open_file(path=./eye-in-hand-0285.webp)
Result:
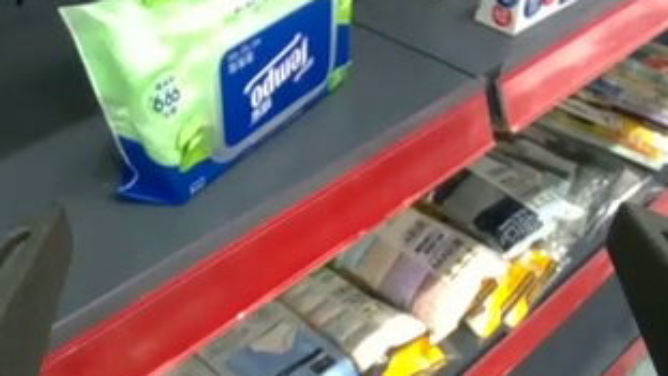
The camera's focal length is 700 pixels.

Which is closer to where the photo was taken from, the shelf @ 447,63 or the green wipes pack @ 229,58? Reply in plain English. For the shelf @ 447,63 versus the green wipes pack @ 229,58, closer to the camera is the green wipes pack.
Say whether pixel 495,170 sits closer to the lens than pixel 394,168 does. No.
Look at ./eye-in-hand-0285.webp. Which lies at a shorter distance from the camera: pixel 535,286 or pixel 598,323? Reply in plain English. In the depth comparison of pixel 535,286 and pixel 598,323, the closer one is pixel 535,286.
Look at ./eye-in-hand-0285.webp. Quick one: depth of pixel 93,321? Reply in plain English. The depth of pixel 93,321 is 0.314 metres.
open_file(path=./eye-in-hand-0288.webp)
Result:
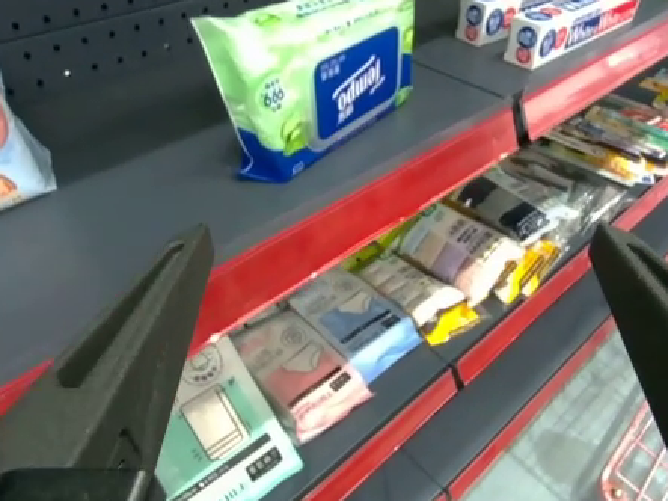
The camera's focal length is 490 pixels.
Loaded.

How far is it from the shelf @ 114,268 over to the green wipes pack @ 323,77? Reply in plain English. The direct distance between the shelf @ 114,268 and the green wipes pack @ 323,77 works out to 0.178 metres.
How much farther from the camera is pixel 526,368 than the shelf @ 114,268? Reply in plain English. Behind the shelf @ 114,268, at a greater camera distance, sits pixel 526,368, by 0.845 metres.
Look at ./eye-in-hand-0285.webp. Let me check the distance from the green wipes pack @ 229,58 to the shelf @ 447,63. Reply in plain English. The straight-line distance between the green wipes pack @ 229,58 and the shelf @ 447,63 is 0.198 metres.
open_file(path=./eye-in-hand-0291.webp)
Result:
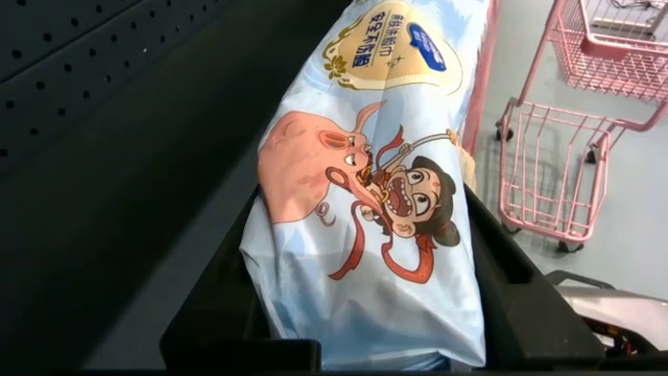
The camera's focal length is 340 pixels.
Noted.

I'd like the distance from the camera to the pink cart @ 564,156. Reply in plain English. Measured from the camera, the pink cart @ 564,156 is 1.588 metres away.
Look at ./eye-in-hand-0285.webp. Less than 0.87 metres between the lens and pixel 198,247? Yes.
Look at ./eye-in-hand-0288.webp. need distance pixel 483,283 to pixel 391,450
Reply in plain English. The distance separating pixel 483,283 and pixel 391,450 is roughly 0.294 metres.
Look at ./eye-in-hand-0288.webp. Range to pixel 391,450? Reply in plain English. Measured from the camera, pixel 391,450 is 0.686 metres away.
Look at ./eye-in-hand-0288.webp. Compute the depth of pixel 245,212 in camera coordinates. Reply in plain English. In camera coordinates, pixel 245,212 has a depth of 0.332 metres.
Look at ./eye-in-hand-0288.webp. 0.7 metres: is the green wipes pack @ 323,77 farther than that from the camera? No.
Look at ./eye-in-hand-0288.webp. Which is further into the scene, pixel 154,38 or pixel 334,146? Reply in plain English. Comparing pixel 154,38 with pixel 334,146, the object at greater depth is pixel 154,38.
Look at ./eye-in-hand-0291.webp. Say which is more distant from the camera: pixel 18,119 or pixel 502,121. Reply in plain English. Of pixel 18,119 and pixel 502,121, the more distant from the viewpoint is pixel 502,121.
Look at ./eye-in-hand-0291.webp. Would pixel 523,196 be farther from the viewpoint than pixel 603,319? Yes.
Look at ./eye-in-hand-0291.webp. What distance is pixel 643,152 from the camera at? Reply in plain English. The image puts pixel 643,152 at a depth of 1.633 metres.
